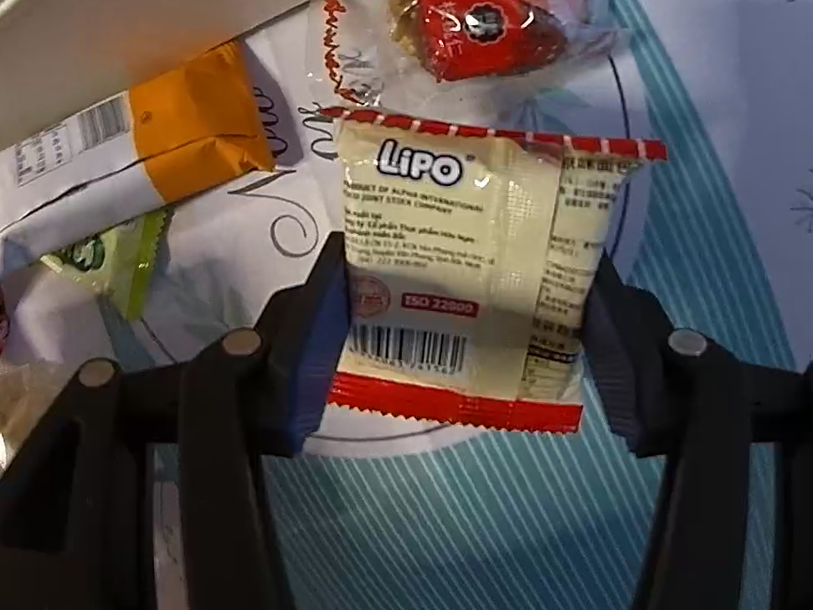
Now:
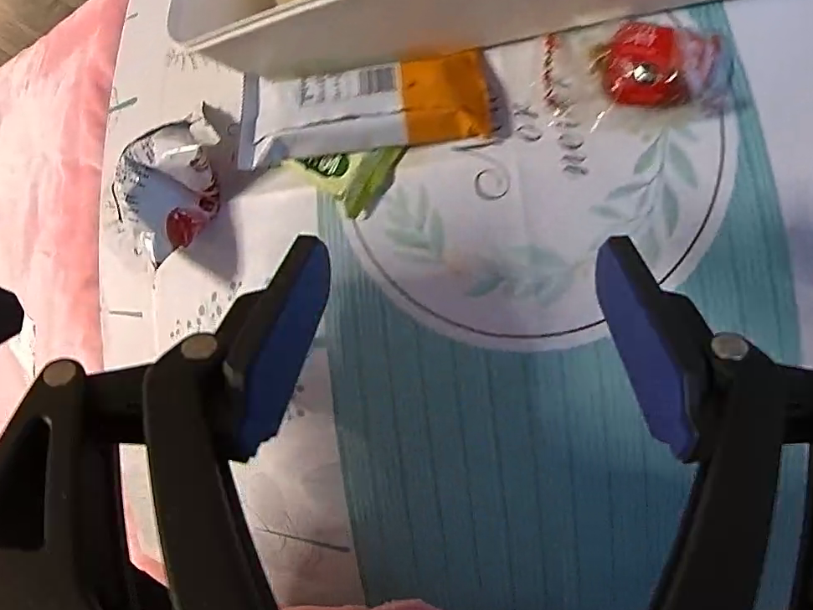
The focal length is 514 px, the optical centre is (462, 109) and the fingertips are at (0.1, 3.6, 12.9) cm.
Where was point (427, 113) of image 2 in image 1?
[174, 156]
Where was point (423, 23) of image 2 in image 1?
[134, 16]
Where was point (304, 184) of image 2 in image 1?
[70, 283]
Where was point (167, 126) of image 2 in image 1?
out of view
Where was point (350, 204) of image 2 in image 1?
[125, 303]
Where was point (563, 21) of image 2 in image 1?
out of view
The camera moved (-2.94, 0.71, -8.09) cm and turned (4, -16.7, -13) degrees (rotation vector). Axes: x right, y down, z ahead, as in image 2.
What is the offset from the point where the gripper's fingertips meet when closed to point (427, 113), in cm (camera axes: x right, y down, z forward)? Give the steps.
Match in image 1: (174, 156)
Lens distortion: too large to triangulate
Estimated depth ≈ 23.4 cm
Right of the camera = (x - centre x) * depth / focal length = (427 - 462) * 23.4 / 514 = -1.6 cm
Down from the camera = (y - centre y) * depth / focal length = (113 - 109) * 23.4 / 514 = 0.2 cm
Offset = (right, down, depth) - fingertips = (-1.6, 0.2, 23.4) - (0.1, 3.6, 12.9) = (-1.7, -3.4, 10.5) cm
If I closed now, would that point be between the fingertips? no
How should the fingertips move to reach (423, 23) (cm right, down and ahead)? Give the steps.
Match in image 1: (134, 16)
Lens distortion: too large to triangulate
Estimated depth ≈ 22.5 cm
Right of the camera = (x - centre x) * depth / focal length = (423 - 462) * 22.5 / 514 = -1.7 cm
Down from the camera = (y - centre y) * depth / focal length = (23 - 109) * 22.5 / 514 = -3.8 cm
Offset = (right, down, depth) - fingertips = (-1.7, -3.8, 22.5) - (0.1, 3.6, 12.9) = (-1.8, -7.4, 9.6) cm
If I closed now, would that point be between the fingertips? no
